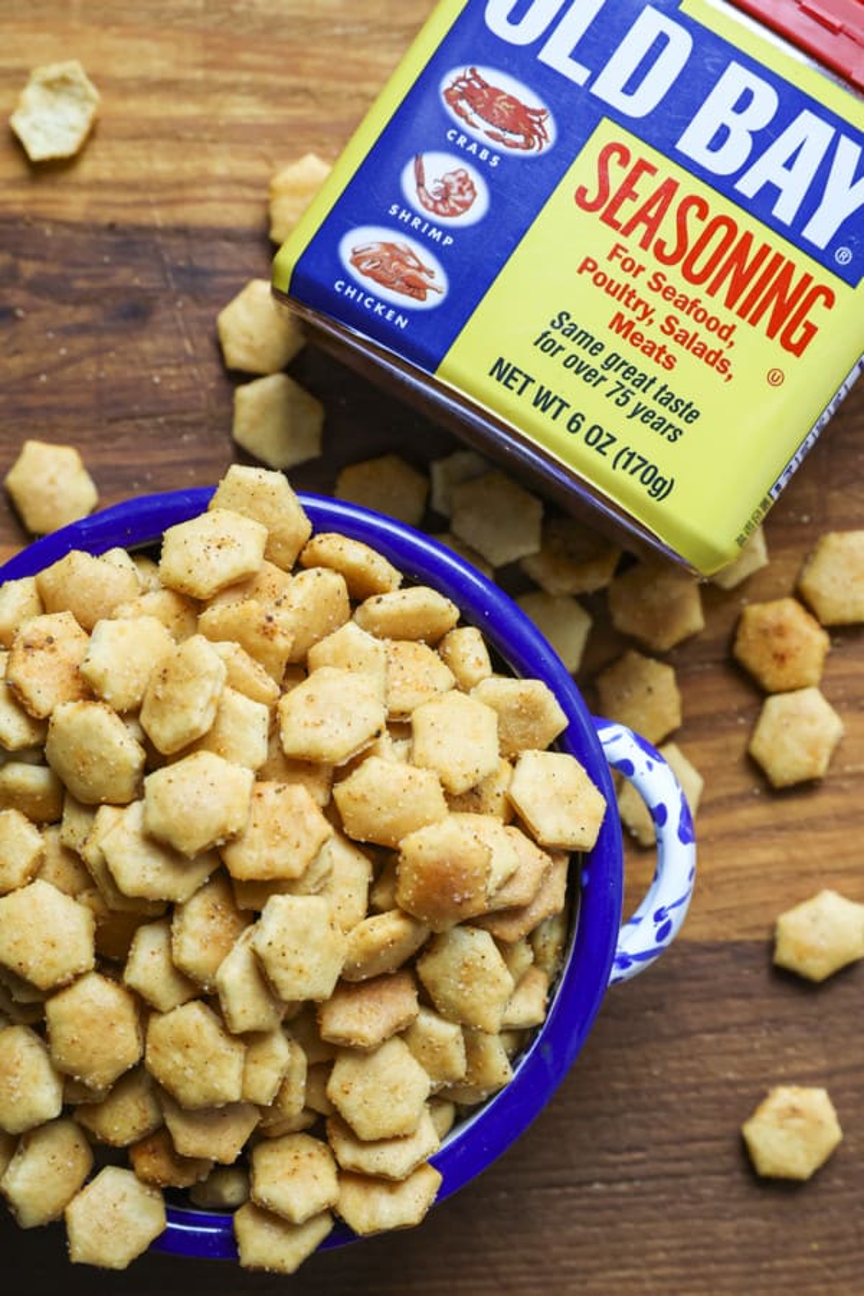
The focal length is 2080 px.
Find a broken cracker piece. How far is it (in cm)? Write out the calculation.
Position in the image: (55, 111)
Edges: (35, 160), (77, 59)
Size in the image = √((77 − 35)² + (160 − 59)²) = 109 px
Real size ≈ 1.5 cm
Depth = focal length × real size / size in the image = 2080 × 1.5 / 109 = 28.6 cm
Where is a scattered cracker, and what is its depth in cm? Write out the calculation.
Position in the image: (792, 1132)
Edges: (756, 1172), (827, 1092)
Size in the image = √((827 − 756)² + (1172 − 1092)²) = 107 px
Real size ≈ 1.5 cm
Depth = focal length × real size / size in the image = 2080 × 1.5 / 107 = 29.2 cm
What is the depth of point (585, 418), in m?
0.257
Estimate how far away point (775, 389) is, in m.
0.258
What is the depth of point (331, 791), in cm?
23.9
